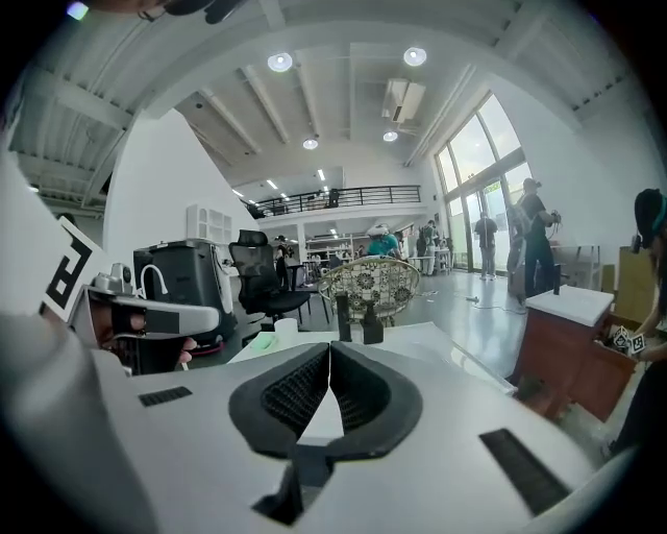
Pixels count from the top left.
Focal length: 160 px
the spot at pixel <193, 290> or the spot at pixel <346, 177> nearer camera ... The spot at pixel <193, 290>
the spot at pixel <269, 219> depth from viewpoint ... 6.06 m
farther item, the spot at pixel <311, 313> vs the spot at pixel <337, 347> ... The spot at pixel <311, 313>
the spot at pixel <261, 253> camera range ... 1.59 m
